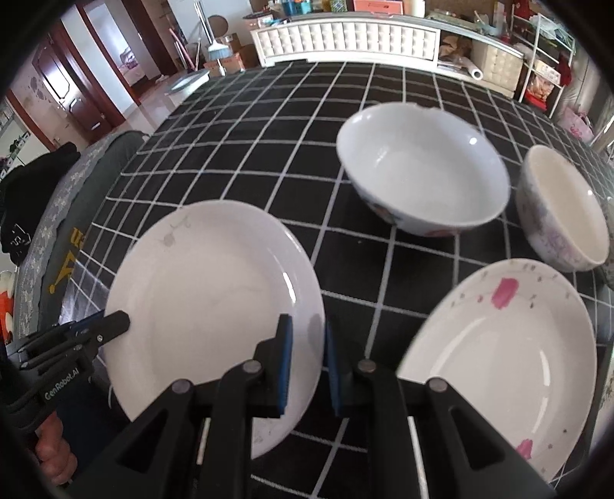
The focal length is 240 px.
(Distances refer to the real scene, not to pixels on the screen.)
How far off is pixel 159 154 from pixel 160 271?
23.3cm

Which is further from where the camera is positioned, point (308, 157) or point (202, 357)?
point (308, 157)

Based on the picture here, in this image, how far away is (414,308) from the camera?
0.14 meters

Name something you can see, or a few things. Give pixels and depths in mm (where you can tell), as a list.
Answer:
- plain white plate (207, 292): 139 mm
- large bowl (422, 169): 153 mm
- small bowl (564, 215)

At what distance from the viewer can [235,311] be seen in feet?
0.43

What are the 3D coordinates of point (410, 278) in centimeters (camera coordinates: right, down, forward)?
(6.7, 1.2, 14.6)

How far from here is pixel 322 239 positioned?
0.549 feet

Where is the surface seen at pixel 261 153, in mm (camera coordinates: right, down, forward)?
(-48, -109, 218)

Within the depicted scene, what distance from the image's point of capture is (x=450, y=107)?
213 mm

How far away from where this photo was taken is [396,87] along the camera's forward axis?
0.794 feet

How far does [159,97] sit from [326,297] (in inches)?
111.35

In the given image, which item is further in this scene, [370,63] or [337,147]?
[370,63]

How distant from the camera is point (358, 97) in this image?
23.9cm

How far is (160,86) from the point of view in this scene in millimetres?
1968

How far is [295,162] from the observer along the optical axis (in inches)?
8.03

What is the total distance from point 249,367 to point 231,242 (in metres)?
0.09

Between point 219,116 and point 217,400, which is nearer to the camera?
point 217,400

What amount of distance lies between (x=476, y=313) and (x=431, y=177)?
10.1 centimetres
